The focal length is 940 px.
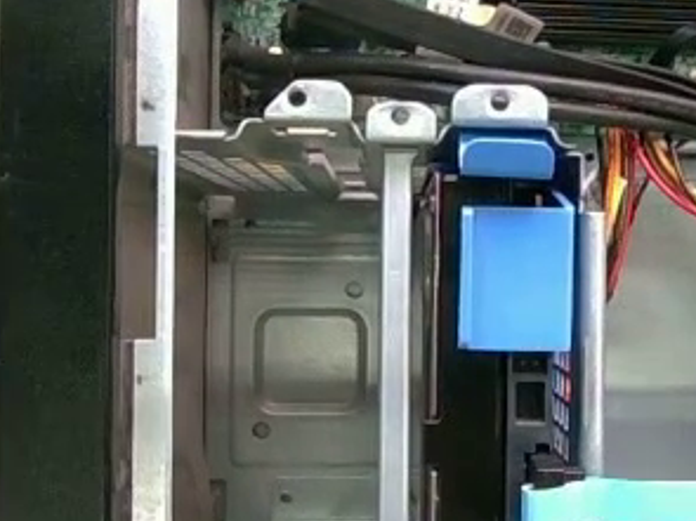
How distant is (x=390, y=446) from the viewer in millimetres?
169

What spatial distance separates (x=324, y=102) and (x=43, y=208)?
0.049m

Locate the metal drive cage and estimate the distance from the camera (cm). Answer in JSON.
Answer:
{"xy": [395, 418], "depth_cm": 16.9}

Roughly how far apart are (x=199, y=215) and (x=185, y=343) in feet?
0.147

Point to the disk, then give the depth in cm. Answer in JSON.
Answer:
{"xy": [501, 439], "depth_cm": 17.1}

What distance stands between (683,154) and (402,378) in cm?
18.8

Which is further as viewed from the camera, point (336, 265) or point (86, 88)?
point (336, 265)

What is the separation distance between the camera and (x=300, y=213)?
322mm

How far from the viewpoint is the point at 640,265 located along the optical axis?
12.58 inches

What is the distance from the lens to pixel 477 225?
0.557ft

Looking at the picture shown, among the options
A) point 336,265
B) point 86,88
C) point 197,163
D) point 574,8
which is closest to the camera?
point 86,88

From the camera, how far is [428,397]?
0.172m

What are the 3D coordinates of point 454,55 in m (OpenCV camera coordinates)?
(0.028, -0.053, 0.240)

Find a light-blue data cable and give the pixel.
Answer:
(692, 515)

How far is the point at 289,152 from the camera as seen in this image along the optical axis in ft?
0.657

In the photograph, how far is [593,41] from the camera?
297mm

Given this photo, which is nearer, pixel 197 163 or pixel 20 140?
pixel 20 140

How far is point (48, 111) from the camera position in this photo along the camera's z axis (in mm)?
153

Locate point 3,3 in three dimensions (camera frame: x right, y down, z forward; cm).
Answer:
(-5.3, -4.0, 15.4)
